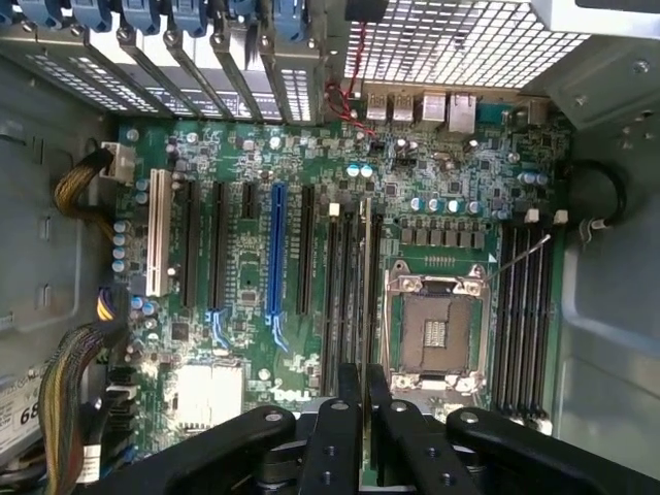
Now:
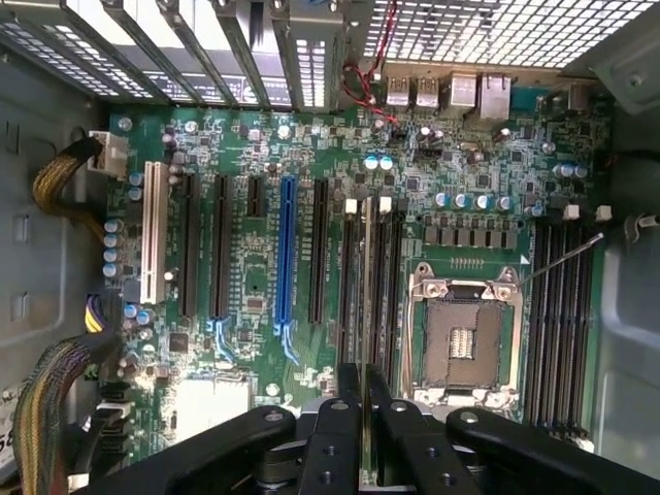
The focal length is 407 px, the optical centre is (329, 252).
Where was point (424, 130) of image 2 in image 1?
[400, 142]
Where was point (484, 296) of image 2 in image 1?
[455, 291]
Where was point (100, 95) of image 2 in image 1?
[111, 110]
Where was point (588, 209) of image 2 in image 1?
[549, 213]
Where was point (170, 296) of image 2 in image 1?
[173, 290]
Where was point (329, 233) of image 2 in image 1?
[315, 233]
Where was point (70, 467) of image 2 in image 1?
[85, 438]
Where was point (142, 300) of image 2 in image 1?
[148, 293]
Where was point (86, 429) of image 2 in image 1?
[97, 407]
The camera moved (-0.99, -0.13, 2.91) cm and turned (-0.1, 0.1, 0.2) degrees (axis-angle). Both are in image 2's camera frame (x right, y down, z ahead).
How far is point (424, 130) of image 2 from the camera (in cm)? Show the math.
Match in image 1: (400, 142)
Lens distortion: small
Corrected for the turn = (400, 142) rotated by (0.1, -0.1, -0.2) degrees = (399, 141)
Disparity in x = 399 - 424 = -25 px
Pixels from centre = 399 - 329 = 70 px
Depth = (focal length * move right - pixels from centre * move ahead) / disparity = (407 * (-0.99) - 70 * 2.91) / (-25) = (-402.93 - 203.7) / (-25) = -606.63 / (-25) = 24.3 cm
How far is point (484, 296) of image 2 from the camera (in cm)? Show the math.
Match in image 1: (455, 291)
Lens distortion: small
Corrected for the turn = (455, 291) rotated by (0.1, -0.1, -0.2) degrees = (454, 290)
Disparity in x = 454 - 484 = -30 px
Pixels from centre = 454 - 329 = 125 px
Depth = (focal length * move right - pixels from centre * move ahead) / disparity = (407 * (-0.99) - 125 * 2.91) / (-30) = (-402.93 - 363.75) / (-30) = -766.68 / (-30) = 25.6 cm
